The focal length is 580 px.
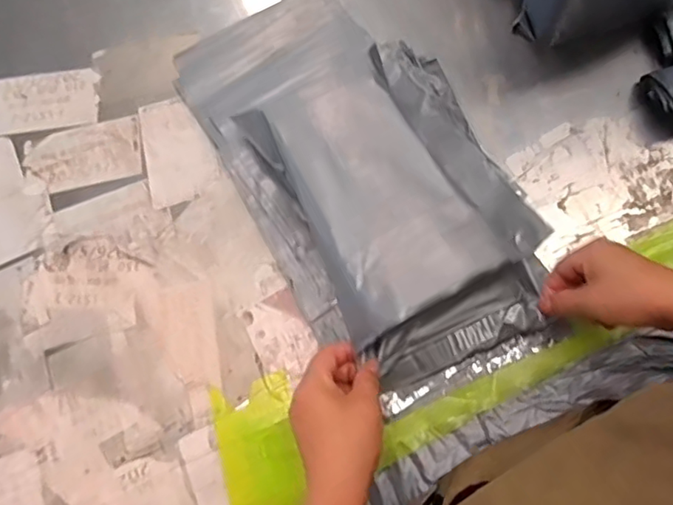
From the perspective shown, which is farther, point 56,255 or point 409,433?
point 56,255

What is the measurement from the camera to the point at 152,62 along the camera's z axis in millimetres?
657

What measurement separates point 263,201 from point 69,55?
0.307 meters

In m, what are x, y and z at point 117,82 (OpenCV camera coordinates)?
(-0.244, -0.194, 0.658)

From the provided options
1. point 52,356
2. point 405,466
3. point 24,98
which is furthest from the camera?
point 24,98

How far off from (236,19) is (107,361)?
393 mm

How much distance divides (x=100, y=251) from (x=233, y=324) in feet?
0.509

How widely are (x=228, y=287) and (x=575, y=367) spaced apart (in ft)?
1.089

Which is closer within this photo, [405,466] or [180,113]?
[405,466]

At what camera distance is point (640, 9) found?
55.3 cm

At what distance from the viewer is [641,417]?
30.5 cm

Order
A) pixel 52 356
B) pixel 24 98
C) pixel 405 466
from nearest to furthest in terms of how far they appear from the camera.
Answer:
1. pixel 405 466
2. pixel 52 356
3. pixel 24 98

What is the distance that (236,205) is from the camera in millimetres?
599

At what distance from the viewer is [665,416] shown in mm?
293

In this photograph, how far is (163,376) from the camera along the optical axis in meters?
0.565

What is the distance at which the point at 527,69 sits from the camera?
60.0 centimetres

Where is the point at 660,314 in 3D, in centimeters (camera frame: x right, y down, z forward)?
(23.2, 4.3, 40.2)

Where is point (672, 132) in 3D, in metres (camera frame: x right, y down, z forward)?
(0.353, -0.125, 0.561)

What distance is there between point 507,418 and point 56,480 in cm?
39.2

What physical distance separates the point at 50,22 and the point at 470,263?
56.4cm

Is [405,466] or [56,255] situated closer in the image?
[405,466]

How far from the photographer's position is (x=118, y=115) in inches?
25.42

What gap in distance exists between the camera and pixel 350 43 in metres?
0.606
